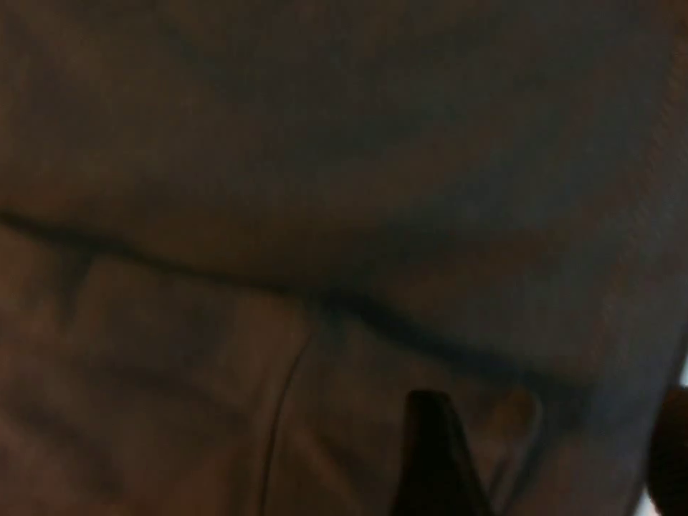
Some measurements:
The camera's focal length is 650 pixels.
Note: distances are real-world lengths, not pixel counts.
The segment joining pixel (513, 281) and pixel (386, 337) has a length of 3.3 cm.
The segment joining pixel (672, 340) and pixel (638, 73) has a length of 6.4 cm.
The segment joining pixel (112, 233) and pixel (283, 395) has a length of 5.6 cm.
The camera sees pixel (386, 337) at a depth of 15.8 cm.
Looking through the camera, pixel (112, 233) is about 14.8 cm away.
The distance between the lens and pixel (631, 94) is 15.1 cm.
